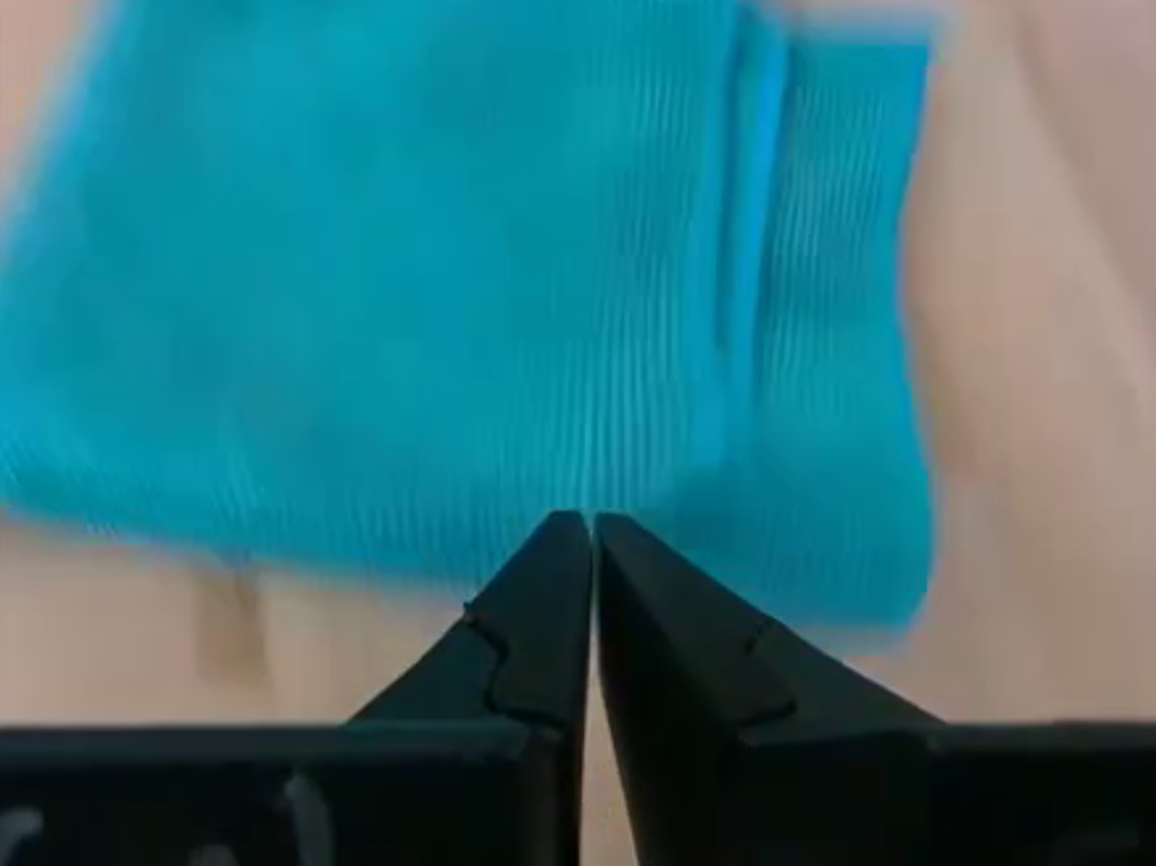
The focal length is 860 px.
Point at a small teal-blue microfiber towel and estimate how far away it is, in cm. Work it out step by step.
Pixel: (438, 277)
Edge pixels: (15, 197), (895, 284)
Size in the image = sqrt((895 - 15)^2 + (284 - 197)^2) = 884 px
Physical size: about 16.5 cm
Depth = focal length * physical size / size in the image = 860 * 16.5 / 884 = 16.1 cm
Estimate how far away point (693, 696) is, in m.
0.06
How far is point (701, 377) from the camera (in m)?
0.15
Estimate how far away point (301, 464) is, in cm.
14.0
